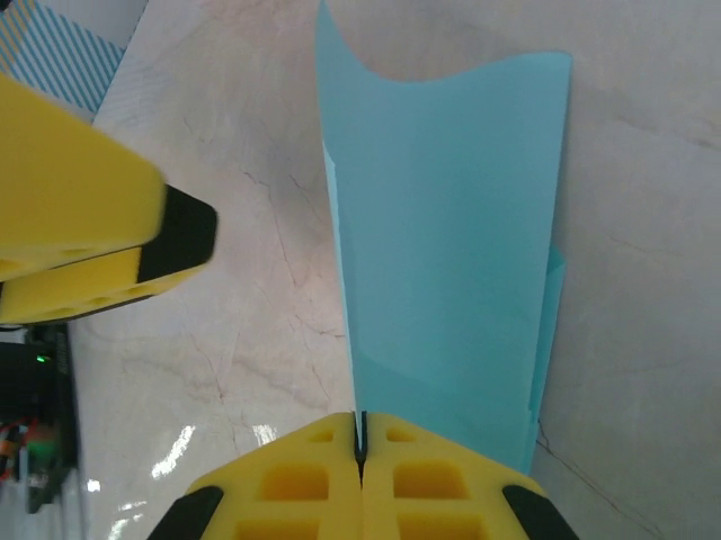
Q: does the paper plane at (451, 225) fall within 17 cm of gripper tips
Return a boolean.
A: True
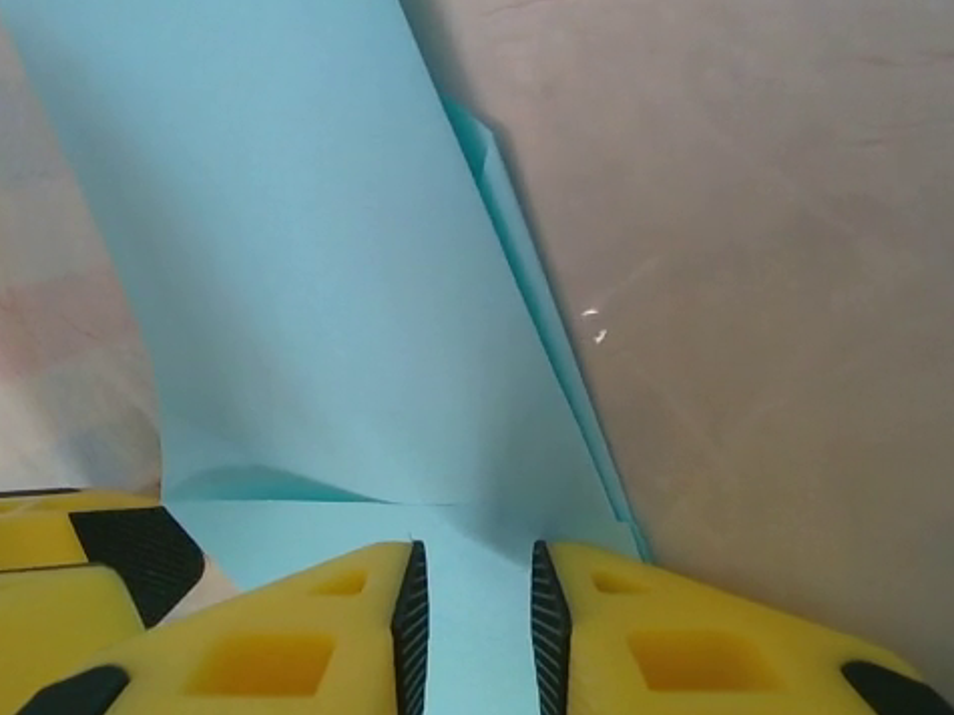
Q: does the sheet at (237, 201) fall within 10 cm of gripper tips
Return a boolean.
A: True
